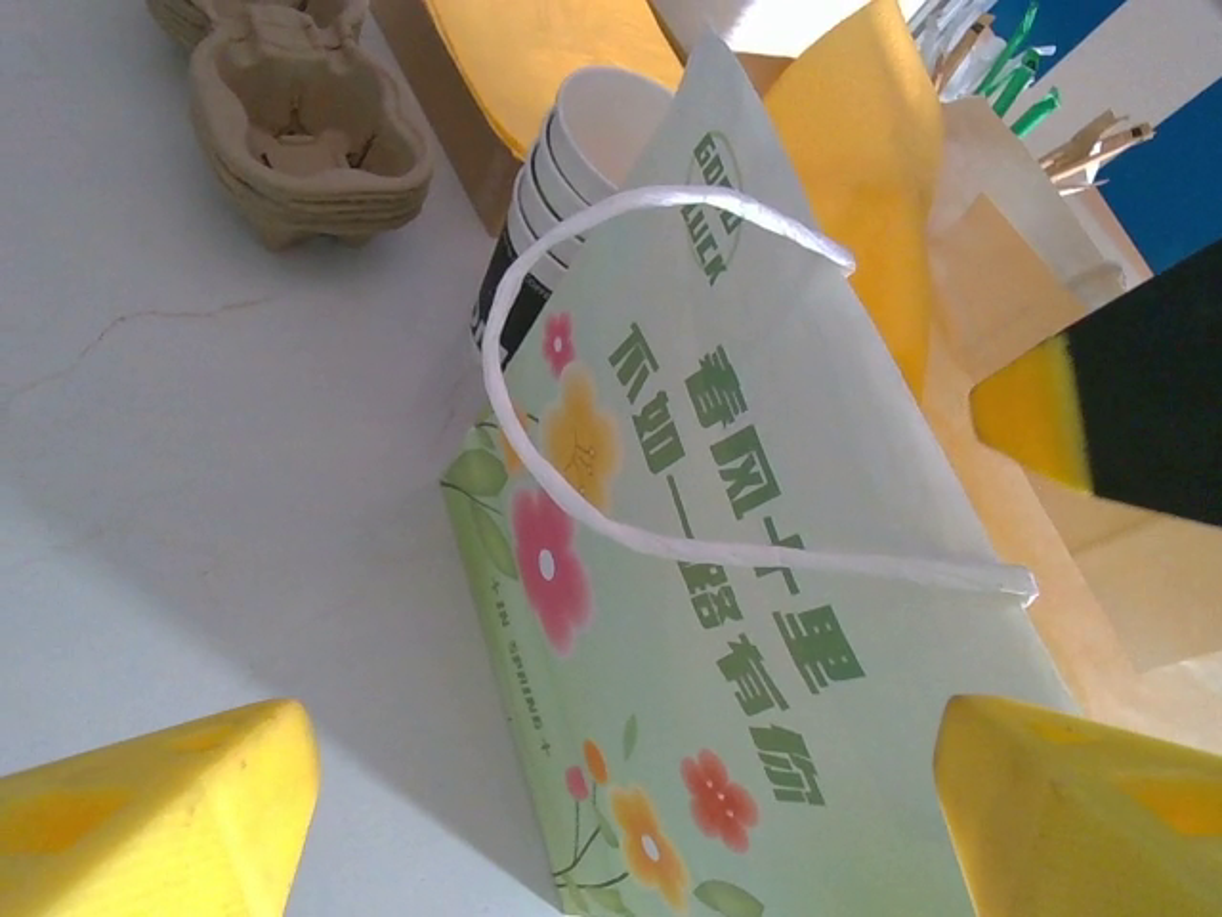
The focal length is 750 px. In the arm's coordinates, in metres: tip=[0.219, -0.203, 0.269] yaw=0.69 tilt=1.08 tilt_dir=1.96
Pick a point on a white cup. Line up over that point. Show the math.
White cup: pixel (608, 113)
Spot straight below the gripper: (302, 860)
Offset right in the picture ≈ 0.044 m
Offset up in the picture ≈ 0.276 m
Picture right, in the arm's axes = (cos(yaw), sin(yaw)) = (cos(0.69), sin(0.69)) = (0.771, 0.637)
Picture up, in the arm's axes = (-sin(yaw), cos(yaw)) = (-0.637, 0.771)
Move = offset right × picture right + offset up × picture up = 0.044 × (0.771, 0.637) + 0.276 × (-0.637, 0.771) = (-0.142, 0.241) m
Target = tip + move = (0.219, -0.203) + (-0.142, 0.241) = (0.077, 0.038) m
Length of the move = √((-0.142)² + 0.241²) = 0.280 m
Lined up already (within 0.02 m)? 0.280 ≥ 0.02, so no
